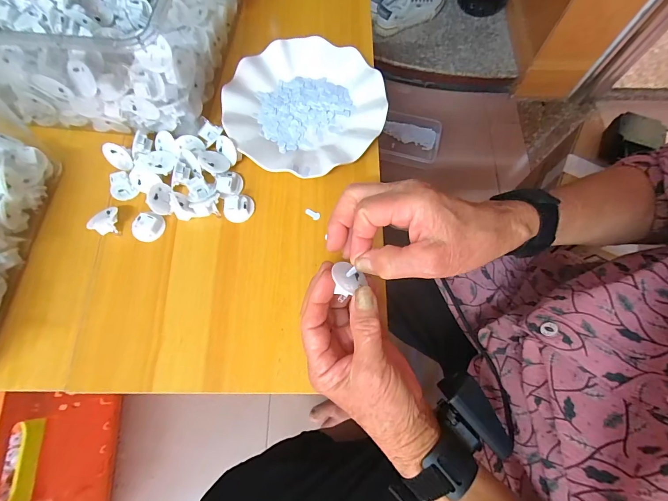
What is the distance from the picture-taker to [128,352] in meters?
0.32

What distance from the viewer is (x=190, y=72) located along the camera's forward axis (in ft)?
1.14

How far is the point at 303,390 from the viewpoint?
30.4 cm

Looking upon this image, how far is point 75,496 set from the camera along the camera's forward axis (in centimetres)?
61.3

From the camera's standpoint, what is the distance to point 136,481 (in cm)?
71.4

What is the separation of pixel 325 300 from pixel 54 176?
0.35 meters

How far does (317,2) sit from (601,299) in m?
0.53

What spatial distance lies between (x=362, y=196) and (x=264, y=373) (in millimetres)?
184

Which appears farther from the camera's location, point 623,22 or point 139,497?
point 623,22

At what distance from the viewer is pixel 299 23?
517 millimetres

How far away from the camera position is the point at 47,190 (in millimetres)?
366

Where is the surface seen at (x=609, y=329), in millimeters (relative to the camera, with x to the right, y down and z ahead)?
(210, 61, 255)

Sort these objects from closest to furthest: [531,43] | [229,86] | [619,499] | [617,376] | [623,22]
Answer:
[619,499] → [617,376] → [229,86] → [623,22] → [531,43]

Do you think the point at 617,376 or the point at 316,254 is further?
the point at 316,254

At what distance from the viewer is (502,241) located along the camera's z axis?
0.798 ft

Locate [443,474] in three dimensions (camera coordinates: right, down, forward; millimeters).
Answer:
(80, 164, 245)

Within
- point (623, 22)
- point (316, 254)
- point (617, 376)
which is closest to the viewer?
point (617, 376)

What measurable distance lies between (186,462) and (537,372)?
0.76m

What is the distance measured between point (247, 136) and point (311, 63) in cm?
12.9

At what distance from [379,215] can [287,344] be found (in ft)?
0.51

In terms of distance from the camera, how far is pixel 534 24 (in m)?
0.99

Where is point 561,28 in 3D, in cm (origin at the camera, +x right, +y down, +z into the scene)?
(55.8, -54.4, 82.1)

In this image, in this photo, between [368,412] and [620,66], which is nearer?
[368,412]
